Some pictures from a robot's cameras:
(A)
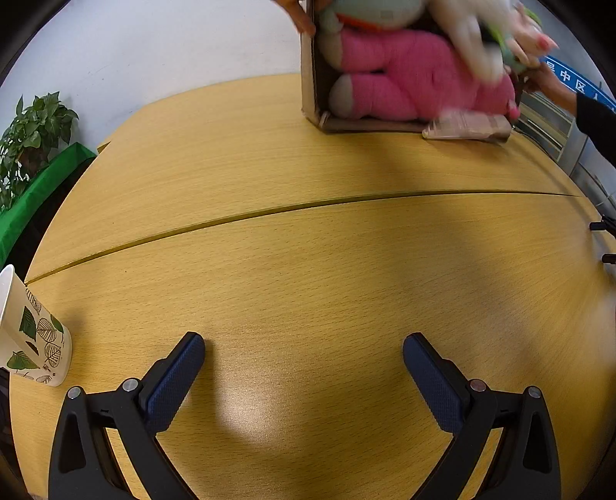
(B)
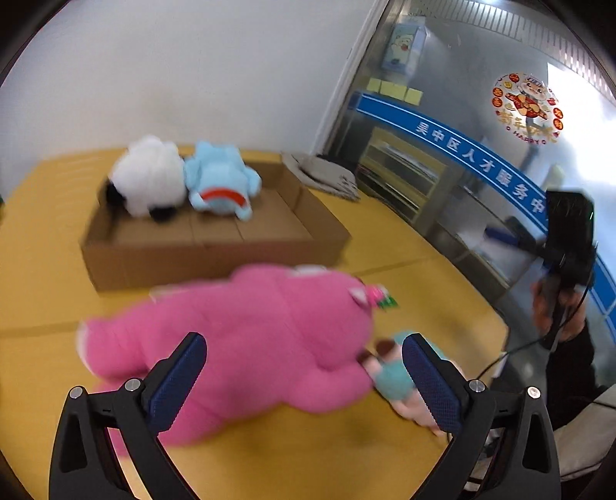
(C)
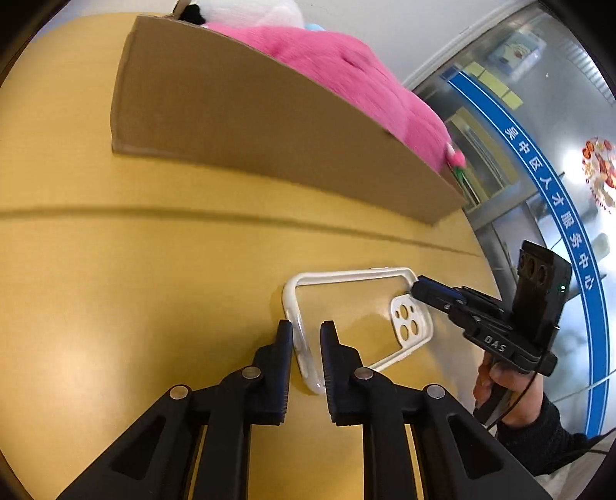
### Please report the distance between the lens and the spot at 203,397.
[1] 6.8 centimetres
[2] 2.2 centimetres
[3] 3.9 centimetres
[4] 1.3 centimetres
[1]

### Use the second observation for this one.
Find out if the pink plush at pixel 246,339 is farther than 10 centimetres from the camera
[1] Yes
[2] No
[1]

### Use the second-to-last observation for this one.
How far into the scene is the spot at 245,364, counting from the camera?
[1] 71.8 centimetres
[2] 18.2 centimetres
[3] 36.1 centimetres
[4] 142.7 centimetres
[2]

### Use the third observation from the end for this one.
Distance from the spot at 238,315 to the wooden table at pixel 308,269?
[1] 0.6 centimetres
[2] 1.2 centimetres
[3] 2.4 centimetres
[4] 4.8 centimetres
[4]

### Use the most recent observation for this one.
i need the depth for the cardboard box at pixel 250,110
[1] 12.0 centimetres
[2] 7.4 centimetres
[1]

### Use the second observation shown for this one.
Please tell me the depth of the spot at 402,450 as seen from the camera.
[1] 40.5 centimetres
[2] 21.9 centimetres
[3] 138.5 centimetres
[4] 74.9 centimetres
[2]

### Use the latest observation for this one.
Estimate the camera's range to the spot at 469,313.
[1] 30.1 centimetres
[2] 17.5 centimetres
[2]

